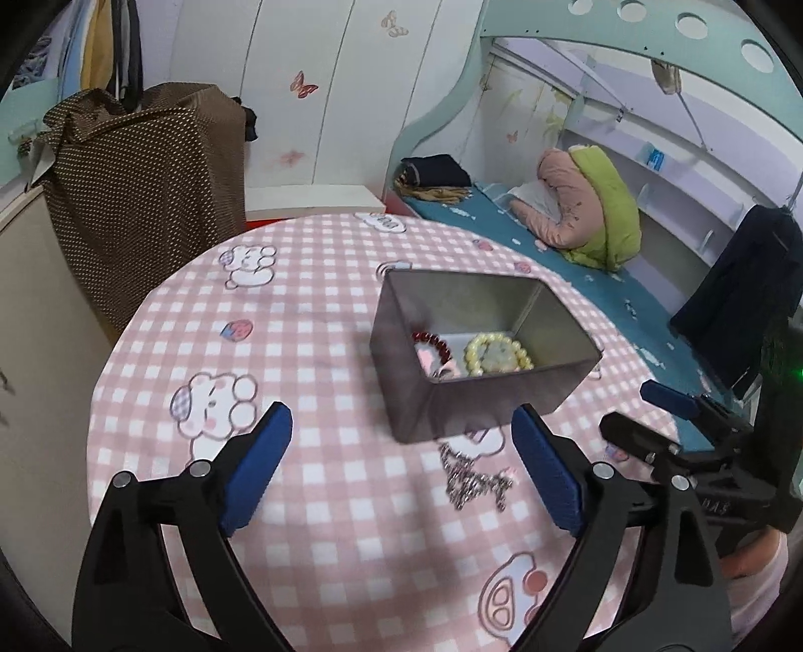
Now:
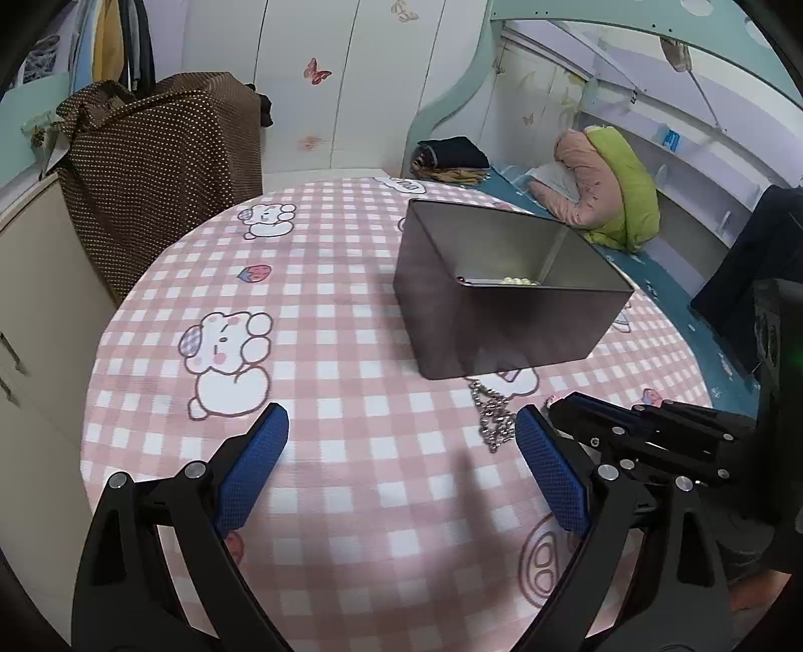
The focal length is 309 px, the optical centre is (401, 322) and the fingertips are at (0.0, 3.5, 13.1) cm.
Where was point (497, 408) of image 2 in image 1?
[464, 470]
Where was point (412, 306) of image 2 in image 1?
[387, 370]
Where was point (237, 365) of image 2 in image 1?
[227, 430]
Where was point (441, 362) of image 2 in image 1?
[414, 427]
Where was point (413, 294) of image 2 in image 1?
[388, 356]
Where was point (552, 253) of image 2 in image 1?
[527, 305]
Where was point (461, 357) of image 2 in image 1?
[433, 420]
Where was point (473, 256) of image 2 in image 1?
[447, 312]
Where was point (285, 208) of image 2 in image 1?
[266, 251]
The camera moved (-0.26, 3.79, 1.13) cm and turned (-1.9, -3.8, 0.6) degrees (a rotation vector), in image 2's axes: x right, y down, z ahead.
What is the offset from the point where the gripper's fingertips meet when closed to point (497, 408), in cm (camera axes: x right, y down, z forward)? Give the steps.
Match in image 1: (464, 470)
Lens distortion: too large to triangulate
Depth by eye ≈ 16.5 cm
Right of the camera ≈ 5.5 cm
Down from the camera ≈ 4.9 cm
Offset = (right, down, depth) - fingertips = (5.5, 4.9, 16.5) - (0.0, 3.5, 13.1) = (5.5, 1.4, 3.4) cm
Between the fingers? no
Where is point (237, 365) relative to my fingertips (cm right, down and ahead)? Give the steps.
Match in image 1: (227, 430)
Lens distortion: too large to triangulate
Depth by eye ≈ 15.6 cm
Right of the camera ≈ -9.3 cm
Down from the camera ≈ 2.4 cm
Offset = (right, down, depth) - fingertips = (-9.3, 2.4, 15.6) - (0.0, 3.5, 13.1) = (-9.3, -1.1, 2.5) cm
Between the fingers? no
